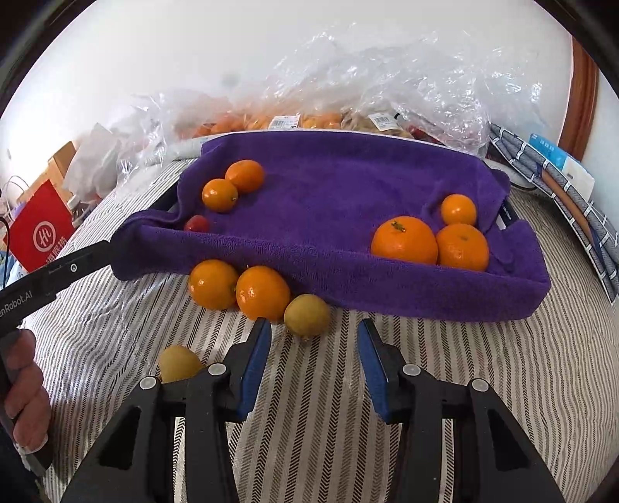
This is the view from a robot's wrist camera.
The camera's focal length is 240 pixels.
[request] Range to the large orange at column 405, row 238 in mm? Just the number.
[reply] 128
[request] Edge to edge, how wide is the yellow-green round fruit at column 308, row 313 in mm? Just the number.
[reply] 25
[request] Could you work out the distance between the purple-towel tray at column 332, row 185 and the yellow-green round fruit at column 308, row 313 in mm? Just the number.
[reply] 151
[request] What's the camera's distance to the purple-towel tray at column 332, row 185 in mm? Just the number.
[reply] 231
